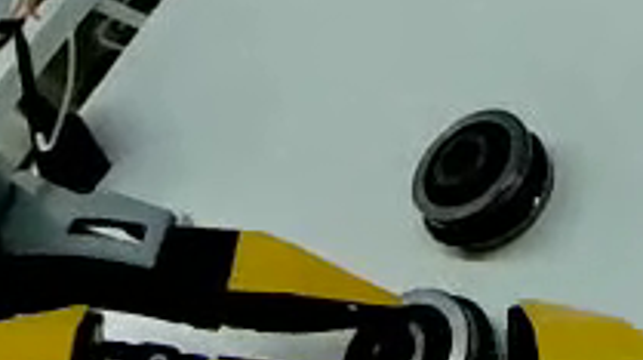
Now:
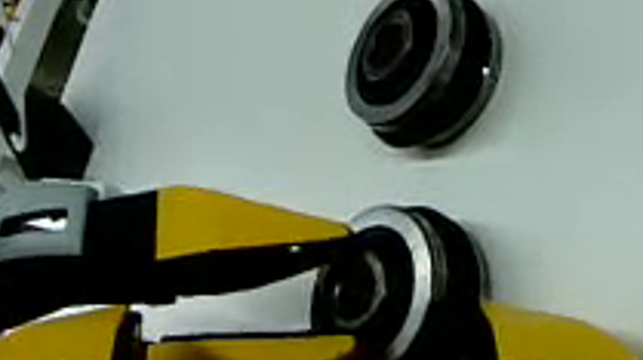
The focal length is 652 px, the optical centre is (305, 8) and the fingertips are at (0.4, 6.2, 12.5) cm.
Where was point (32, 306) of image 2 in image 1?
[59, 299]
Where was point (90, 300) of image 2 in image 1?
[136, 309]
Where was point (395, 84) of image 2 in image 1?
[462, 192]
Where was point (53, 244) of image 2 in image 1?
[125, 253]
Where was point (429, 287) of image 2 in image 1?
out of view
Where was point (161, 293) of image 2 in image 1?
[211, 319]
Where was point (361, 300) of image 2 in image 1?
out of view
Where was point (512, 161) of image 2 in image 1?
[550, 275]
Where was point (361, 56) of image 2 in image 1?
[433, 162]
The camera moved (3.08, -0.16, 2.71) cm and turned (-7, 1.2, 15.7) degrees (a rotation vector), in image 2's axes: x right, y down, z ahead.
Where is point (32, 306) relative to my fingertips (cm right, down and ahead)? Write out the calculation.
In image 1: (59, 299)
Lens distortion: too large to triangulate
Depth by eye ≈ 16.1 cm
Right of the camera ≈ -7.8 cm
Down from the camera ≈ 8.5 cm
Offset = (right, down, depth) - fingertips = (-7.8, 8.5, 16.1) - (0.4, 6.2, 12.5) = (-8.2, 2.3, 3.6) cm
If I closed now, would that point be between the fingertips? no
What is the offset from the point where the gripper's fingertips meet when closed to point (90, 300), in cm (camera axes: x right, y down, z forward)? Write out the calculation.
In image 1: (136, 309)
Lens distortion: too large to triangulate
Depth by eye ≈ 15.6 cm
Right of the camera ≈ -5.8 cm
Down from the camera ≈ 7.8 cm
Offset = (right, down, depth) - fingertips = (-5.8, 7.8, 15.6) - (0.4, 6.2, 12.5) = (-6.2, 1.6, 3.1) cm
If I closed now, would that point be between the fingertips? no
